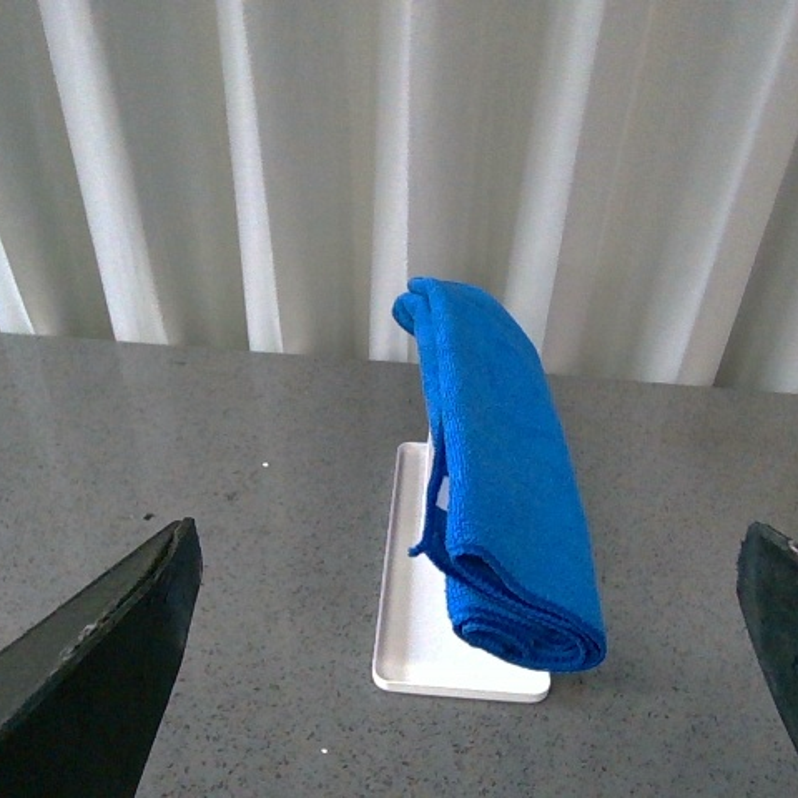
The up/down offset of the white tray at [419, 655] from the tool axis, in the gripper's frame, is 27 centimetres down.
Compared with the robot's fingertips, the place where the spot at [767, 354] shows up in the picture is higher.
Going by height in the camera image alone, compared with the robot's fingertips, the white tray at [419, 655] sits lower.
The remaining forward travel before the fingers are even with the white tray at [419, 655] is 20 centimetres.
